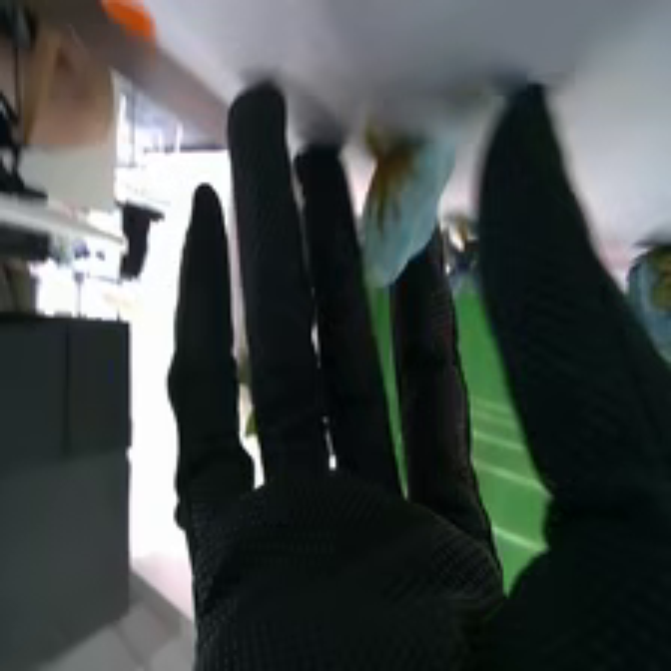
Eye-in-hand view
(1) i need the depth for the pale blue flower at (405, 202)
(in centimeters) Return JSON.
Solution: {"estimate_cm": 10.6}
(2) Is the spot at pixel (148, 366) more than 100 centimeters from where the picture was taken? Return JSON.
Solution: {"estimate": true}
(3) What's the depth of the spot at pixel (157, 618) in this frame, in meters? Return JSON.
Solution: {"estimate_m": 2.264}
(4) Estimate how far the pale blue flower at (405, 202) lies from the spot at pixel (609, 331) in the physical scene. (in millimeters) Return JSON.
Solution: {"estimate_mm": 59}
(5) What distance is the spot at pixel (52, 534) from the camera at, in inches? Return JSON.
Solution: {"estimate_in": 22.4}
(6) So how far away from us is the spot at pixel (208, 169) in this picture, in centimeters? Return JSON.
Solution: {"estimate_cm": 217.7}
